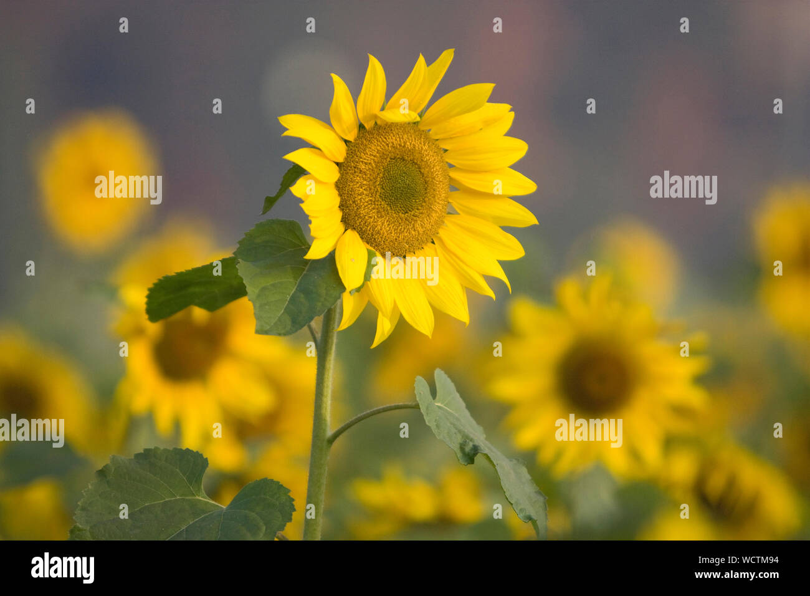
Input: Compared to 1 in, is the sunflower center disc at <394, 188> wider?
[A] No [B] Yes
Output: [B] Yes
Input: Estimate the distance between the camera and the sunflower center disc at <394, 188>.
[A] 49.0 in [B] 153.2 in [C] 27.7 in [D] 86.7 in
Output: [C] 27.7 in
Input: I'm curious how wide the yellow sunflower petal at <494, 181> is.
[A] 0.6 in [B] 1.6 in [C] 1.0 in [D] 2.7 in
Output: [A] 0.6 in
